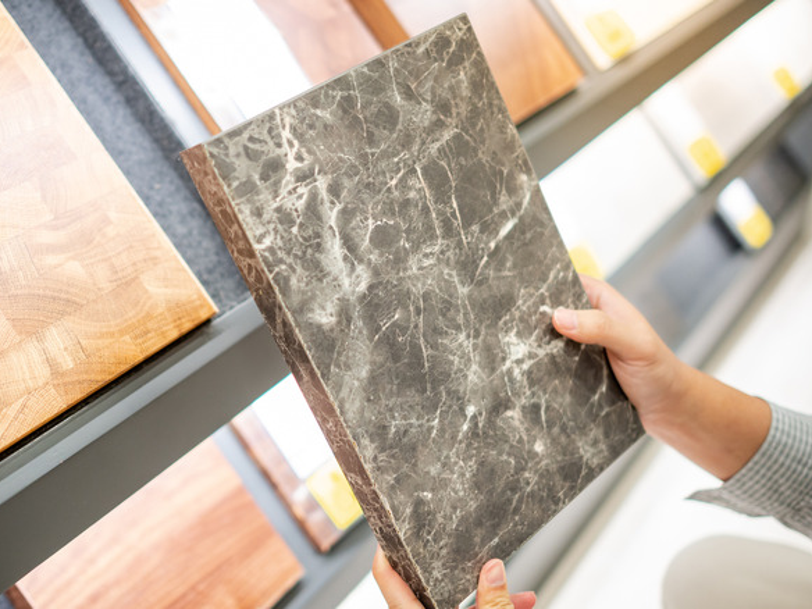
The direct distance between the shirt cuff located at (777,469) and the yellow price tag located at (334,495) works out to thirty-one centimetres.
